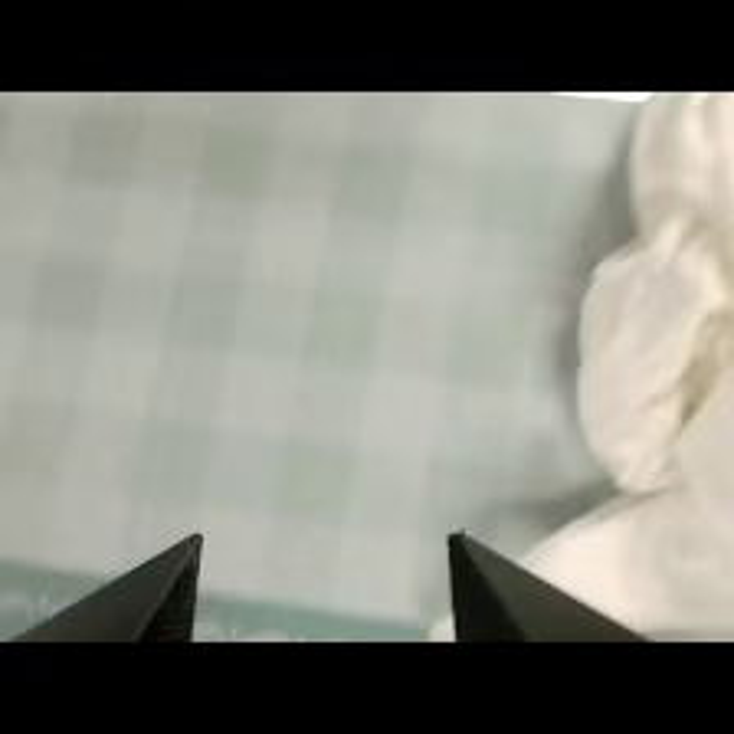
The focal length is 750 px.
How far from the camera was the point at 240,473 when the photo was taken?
0.408 metres

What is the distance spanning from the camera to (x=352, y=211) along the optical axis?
42.3cm

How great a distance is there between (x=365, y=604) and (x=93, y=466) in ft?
0.545

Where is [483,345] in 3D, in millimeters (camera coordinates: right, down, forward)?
(89, -34, 407)

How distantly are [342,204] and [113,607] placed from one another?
323mm

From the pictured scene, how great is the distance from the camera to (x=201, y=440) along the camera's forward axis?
412mm

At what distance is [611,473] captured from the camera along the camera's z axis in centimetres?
38.8

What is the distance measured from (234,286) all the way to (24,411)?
0.137 m

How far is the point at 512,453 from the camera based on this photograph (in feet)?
1.306

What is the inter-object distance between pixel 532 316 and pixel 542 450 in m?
0.073

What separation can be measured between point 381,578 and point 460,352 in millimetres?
128

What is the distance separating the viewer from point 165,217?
43.2cm

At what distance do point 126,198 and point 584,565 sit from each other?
32.3cm

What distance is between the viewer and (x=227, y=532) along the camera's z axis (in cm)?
40.3

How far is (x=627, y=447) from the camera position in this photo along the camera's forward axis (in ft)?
1.252

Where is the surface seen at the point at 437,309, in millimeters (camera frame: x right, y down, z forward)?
(65, -54, 413)

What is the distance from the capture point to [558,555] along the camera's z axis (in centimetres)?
38.4

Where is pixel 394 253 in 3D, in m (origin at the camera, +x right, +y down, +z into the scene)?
(0.042, -0.086, 0.419)
